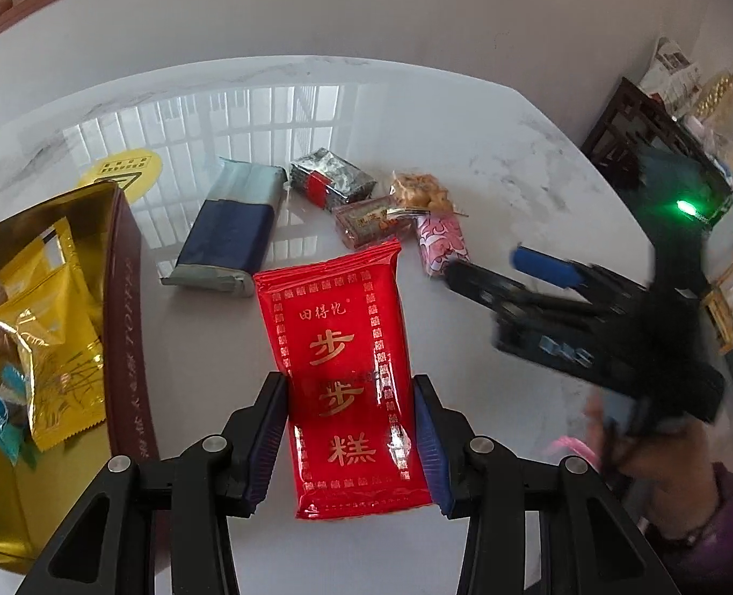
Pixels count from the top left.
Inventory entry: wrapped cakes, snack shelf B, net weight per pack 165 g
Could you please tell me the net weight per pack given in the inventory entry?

165 g

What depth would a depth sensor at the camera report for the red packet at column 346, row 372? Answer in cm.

11.4 centimeters

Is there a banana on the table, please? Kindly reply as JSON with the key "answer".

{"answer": "no"}

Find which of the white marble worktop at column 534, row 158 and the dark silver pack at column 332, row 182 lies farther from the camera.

The white marble worktop

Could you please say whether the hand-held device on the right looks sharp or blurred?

It looks blurred.

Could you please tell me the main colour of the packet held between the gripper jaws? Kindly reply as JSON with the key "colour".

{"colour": "red"}

